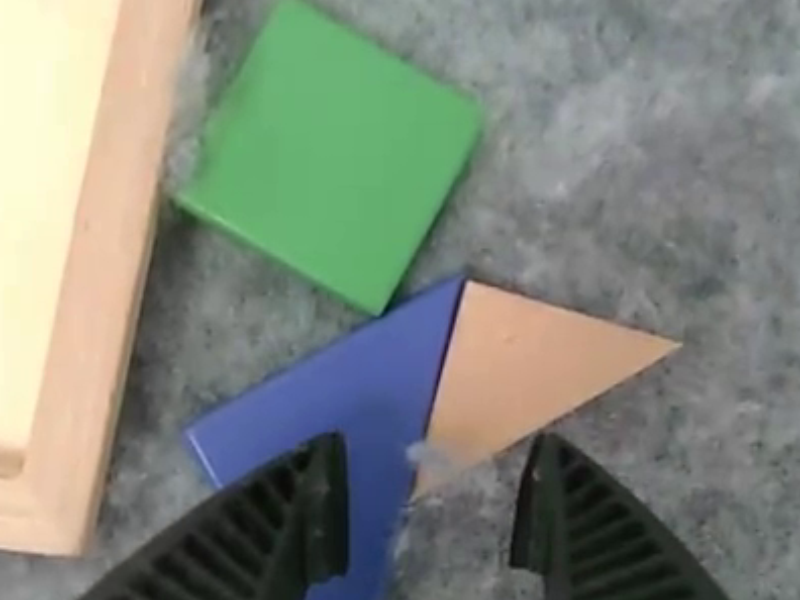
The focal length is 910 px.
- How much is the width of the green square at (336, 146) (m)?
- approx. 0.036 metres
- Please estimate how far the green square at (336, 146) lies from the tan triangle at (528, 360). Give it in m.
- approx. 0.044 metres
